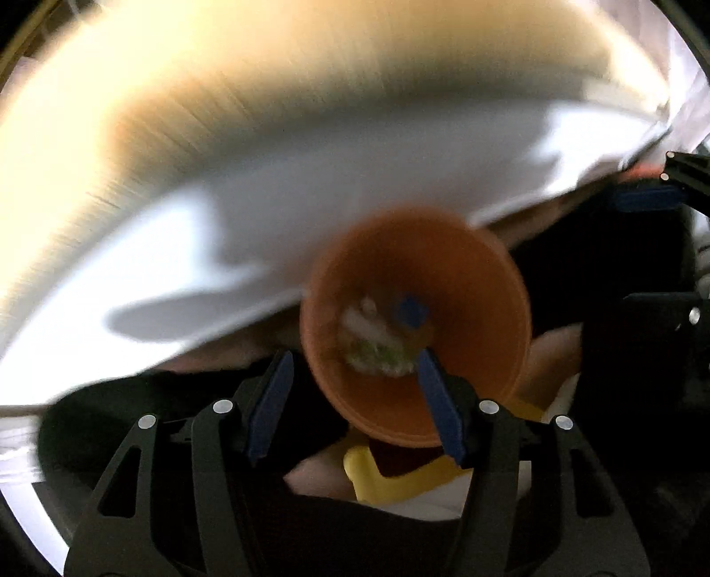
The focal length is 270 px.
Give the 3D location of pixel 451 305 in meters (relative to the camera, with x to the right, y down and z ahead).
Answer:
(0.142, 0.023, 0.389)

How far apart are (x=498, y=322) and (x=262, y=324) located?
1.119 feet

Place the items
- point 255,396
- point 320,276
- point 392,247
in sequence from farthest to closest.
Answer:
point 392,247 > point 320,276 > point 255,396

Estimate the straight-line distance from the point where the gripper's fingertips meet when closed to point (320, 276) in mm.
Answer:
118

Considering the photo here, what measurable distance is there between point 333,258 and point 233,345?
274 millimetres

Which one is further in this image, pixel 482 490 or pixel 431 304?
pixel 431 304

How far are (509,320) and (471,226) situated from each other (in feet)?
0.382

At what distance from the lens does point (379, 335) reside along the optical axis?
41.6 centimetres

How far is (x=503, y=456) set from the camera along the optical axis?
5.4 cm

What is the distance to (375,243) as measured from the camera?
11.48 inches

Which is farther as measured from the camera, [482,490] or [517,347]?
[517,347]

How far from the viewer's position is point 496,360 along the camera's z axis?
28.3cm

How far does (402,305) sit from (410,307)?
0.047 ft

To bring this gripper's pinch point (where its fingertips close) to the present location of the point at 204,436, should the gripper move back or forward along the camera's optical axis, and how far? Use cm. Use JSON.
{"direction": "back", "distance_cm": 7.2}

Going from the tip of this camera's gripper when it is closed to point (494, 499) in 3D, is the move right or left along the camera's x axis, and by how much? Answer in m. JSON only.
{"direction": "right", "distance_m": 0.031}

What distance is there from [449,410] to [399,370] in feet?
1.114

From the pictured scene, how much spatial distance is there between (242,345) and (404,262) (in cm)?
28.5

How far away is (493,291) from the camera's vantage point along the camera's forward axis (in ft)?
0.975

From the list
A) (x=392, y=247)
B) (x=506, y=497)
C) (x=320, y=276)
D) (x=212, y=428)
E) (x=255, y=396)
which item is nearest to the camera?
(x=506, y=497)

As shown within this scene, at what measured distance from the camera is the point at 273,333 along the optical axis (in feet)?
1.382

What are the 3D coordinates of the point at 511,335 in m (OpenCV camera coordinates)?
(0.176, 0.052, 0.271)

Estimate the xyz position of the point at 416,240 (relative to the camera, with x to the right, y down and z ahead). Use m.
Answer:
(0.071, -0.058, 0.312)

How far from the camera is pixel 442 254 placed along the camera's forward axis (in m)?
0.329

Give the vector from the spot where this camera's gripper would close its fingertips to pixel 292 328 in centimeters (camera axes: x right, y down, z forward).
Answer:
(-10.1, 2.6, 29.2)

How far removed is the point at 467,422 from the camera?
72 mm

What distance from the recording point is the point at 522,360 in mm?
240

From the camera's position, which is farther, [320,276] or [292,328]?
[292,328]
